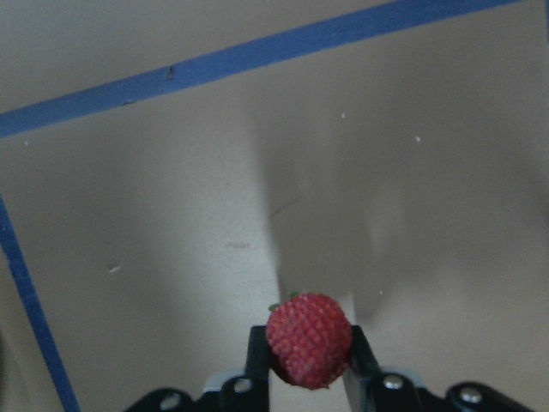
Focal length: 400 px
The gripper tips — how far from the strawberry at (310, 336), in cm?
3.0

